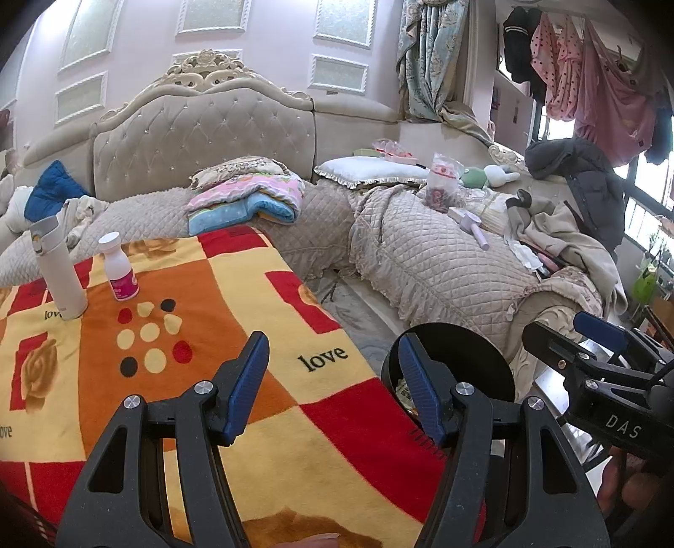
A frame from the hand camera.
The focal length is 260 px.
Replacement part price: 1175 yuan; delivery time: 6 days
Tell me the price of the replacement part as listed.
The replacement part is listed at 1175 yuan.
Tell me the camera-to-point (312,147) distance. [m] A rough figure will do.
1.60 metres.
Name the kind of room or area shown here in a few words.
a cluttered living room
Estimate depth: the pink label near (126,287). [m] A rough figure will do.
0.32 metres.
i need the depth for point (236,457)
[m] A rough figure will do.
0.18 metres.
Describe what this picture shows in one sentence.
A gripper's jaws with blue pads are in front of a colourful patterned cloth holding a white bottle and a tall pale container, with a quilted sofa, folded bedding and hanging clothes behind.
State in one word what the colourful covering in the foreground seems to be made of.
fabric
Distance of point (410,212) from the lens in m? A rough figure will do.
1.07 metres.
